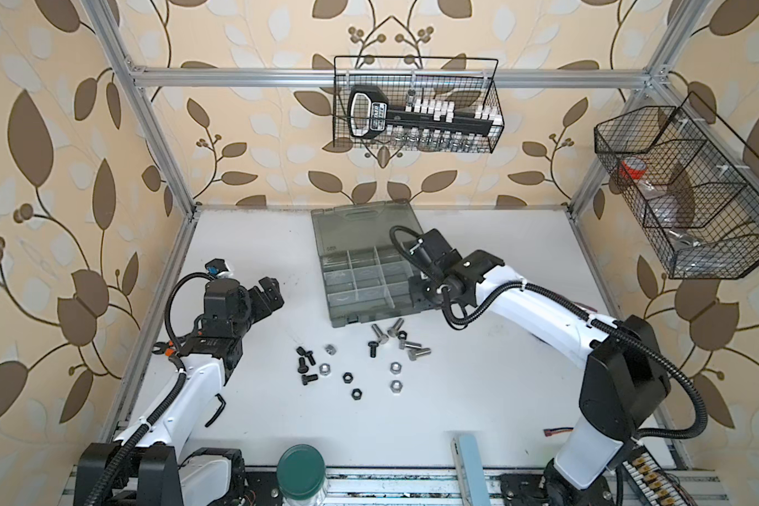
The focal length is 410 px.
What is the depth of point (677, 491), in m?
0.74
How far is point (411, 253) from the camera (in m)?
0.71
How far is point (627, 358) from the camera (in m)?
0.51
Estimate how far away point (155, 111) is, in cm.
102.1
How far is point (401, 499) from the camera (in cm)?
76.4
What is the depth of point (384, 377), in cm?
90.6
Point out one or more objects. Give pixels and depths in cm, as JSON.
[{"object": "socket set rail", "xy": [416, 124], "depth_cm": 85.8}, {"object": "green lid glass jar", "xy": [301, 471], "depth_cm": 68.6}]
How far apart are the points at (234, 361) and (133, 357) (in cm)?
49.9
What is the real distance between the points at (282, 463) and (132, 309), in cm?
55.6
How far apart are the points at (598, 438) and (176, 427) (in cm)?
53.4
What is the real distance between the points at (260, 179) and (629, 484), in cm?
110.8
